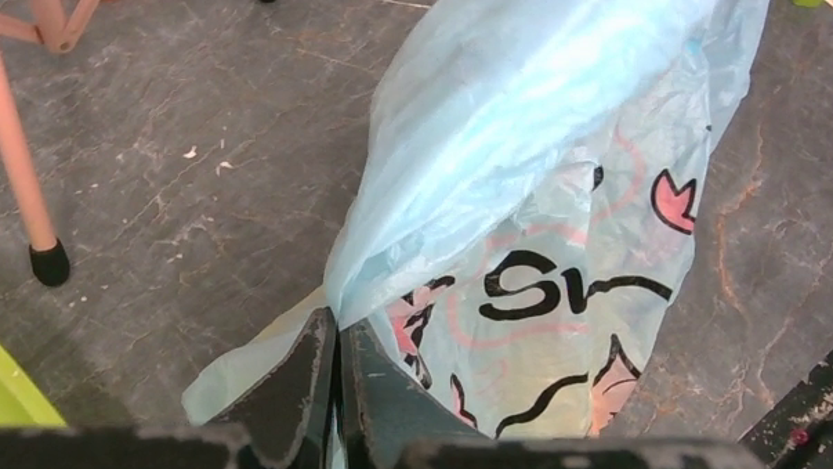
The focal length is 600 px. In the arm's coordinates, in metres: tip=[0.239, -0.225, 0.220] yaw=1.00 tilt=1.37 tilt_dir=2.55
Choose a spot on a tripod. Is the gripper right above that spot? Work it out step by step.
Tripod: at (58, 28)
Going straight down, the gripper lands at: (338, 322)
Error right in the picture: about -0.164 m
Error up in the picture: about 0.250 m
Picture right, in the arm's axes = (cos(yaw), sin(yaw)) = (cos(1.00), sin(1.00)) = (0.540, 0.841)
Picture up, in the arm's axes = (-sin(yaw), cos(yaw)) = (-0.841, 0.540)
Move = error right * picture right + error up * picture up = -0.164 * (0.540, 0.841) + 0.250 * (-0.841, 0.540) = (-0.299, -0.003) m
New position = tip + move = (0.239, -0.225) + (-0.299, -0.003) = (-0.060, -0.228) m
Distance to move = sqrt((-0.299)^2 + (-0.003)^2) = 0.299 m
Lined up (within 0.02 m)? 0.299 >= 0.02, so no
